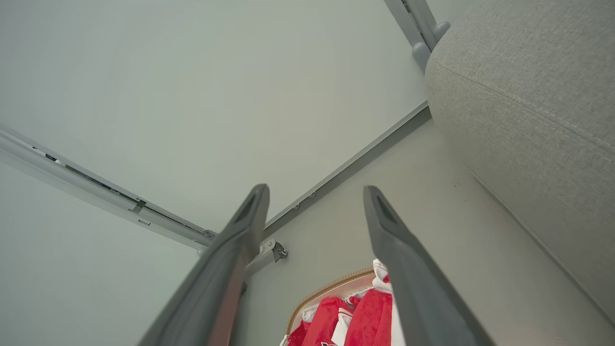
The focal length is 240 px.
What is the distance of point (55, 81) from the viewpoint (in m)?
0.563

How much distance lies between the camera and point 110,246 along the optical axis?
0.639m

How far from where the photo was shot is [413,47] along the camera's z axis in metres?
0.594

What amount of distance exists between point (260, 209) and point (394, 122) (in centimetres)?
70.8

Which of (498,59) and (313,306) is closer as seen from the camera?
(498,59)

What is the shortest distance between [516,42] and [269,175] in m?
0.680

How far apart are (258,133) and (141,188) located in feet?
1.518

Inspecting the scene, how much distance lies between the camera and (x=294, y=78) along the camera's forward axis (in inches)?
24.54

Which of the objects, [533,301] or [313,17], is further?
[313,17]

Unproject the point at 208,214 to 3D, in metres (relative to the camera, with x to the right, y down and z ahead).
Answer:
(-0.373, 0.158, 0.893)

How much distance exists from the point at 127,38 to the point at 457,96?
2.255 ft

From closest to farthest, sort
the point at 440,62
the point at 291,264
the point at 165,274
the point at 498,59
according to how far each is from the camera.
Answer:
the point at 498,59 → the point at 440,62 → the point at 165,274 → the point at 291,264

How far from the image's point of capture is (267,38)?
1.847ft

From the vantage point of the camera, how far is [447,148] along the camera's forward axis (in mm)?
633

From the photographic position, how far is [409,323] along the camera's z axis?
64 mm

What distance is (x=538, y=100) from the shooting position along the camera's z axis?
205 millimetres

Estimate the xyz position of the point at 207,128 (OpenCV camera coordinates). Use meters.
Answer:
(-0.291, -0.128, 0.689)

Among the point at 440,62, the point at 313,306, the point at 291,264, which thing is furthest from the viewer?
the point at 291,264

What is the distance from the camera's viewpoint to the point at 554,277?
357 mm

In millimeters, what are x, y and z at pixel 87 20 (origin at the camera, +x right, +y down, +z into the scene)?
(-489, -338, 497)

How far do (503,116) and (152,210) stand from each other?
980mm

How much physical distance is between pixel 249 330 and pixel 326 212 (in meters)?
0.475

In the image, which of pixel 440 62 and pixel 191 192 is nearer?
pixel 440 62
